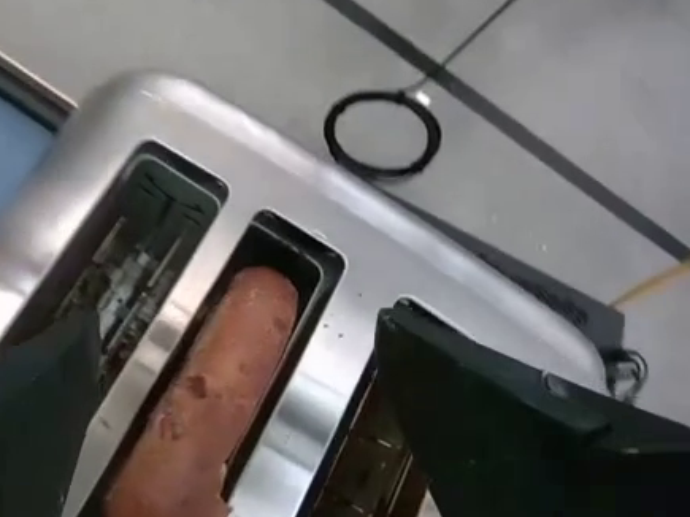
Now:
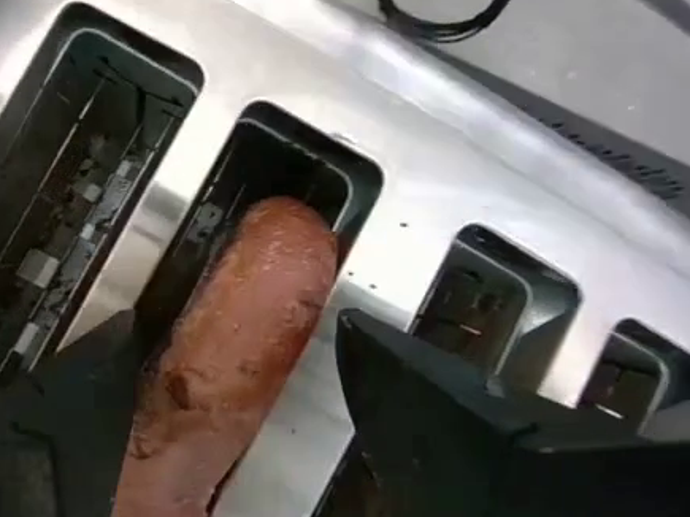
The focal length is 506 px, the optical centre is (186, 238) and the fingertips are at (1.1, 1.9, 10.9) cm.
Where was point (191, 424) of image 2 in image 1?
[208, 408]
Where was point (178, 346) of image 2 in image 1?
[195, 359]
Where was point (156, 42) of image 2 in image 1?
[198, 168]
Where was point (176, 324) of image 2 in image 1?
[193, 347]
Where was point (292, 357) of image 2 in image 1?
[274, 364]
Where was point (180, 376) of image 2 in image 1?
[199, 377]
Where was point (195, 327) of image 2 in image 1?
[206, 346]
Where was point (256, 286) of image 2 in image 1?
[244, 316]
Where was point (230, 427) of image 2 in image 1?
[235, 410]
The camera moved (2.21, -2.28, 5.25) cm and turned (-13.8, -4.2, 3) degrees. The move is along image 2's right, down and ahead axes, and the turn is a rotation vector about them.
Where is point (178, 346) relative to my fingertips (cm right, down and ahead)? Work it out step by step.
In image 1: (195, 359)
Lens distortion: small
Without the rotation = (195, 359) rotated by (13.8, 4.2, -3) degrees = (235, 234)
Parallax in y = 234 - 346 = -112 px
Pixels from centre = 234 - 238 = -4 px
Depth = (focal length * move down - pixels from centre * move ahead) / parallax = (506 * (-2.28) - (-4) * 5.25) / (-112) = (-1153.68 - (-21)) / (-112) = -1132.68 / (-112) = 10.1 cm
Right of the camera = (x - centre x) * depth / focal length = (178 - 186) * 10.1 / 506 = -0.2 cm
Down from the camera = (y - centre y) * depth / focal length = (346 - 238) * 10.1 / 506 = 2.2 cm
From the fingertips = (right, down, depth) - fingertips = (-0.2, 2.2, 10.1) - (1.1, 1.9, 10.9) = (-1.3, 0.3, -0.8) cm
Between the fingers? yes
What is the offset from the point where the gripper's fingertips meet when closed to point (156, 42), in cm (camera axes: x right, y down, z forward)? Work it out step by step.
In image 1: (198, 168)
Lens distortion: small
Without the rotation = (198, 168) rotated by (13.8, 4.2, -3) degrees = (230, 35)
Parallax in x = 230 - 156 = 74 px
Pixels from centre = 230 - 186 = 44 px
Depth = (focal length * move right - pixels from centre * move ahead) / parallax = (506 * 2.21 - 44 * 5.25) / 74 = (1118.26 - 231) / 74 = 887.26 / 74 = 12.0 cm
Right of the camera = (x - centre x) * depth / focal length = (156 - 186) * 12.0 / 506 = -0.7 cm
Down from the camera = (y - centre y) * depth / focal length = (42 - 238) * 12.0 / 506 = -4.6 cm
From the fingertips = (right, down, depth) - fingertips = (-0.7, -4.6, 12.0) - (1.1, 1.9, 10.9) = (-1.8, -6.5, 1.1) cm
Between the fingers? no
